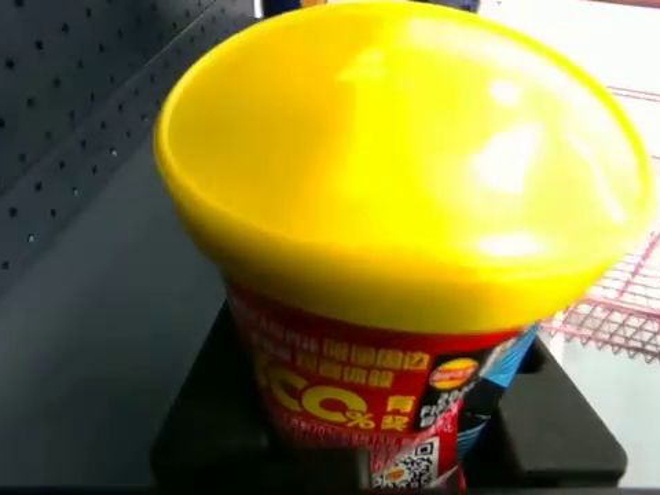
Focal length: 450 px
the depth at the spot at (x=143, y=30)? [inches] 15.1
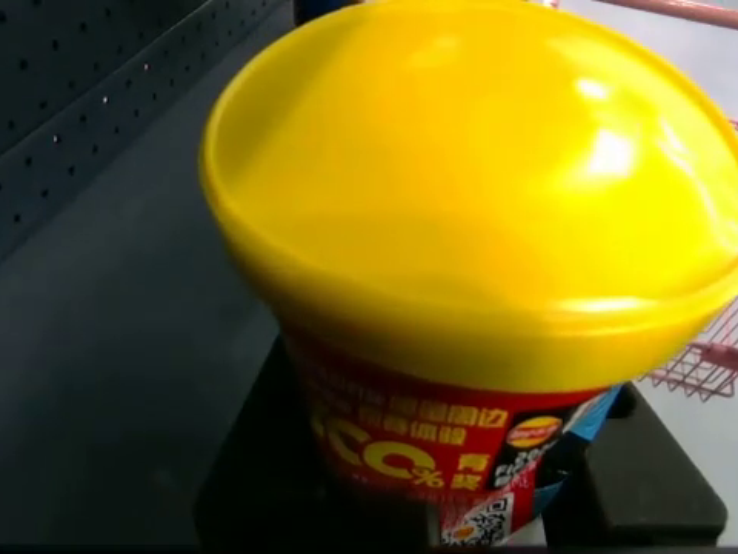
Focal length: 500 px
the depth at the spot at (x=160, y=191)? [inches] 14.2
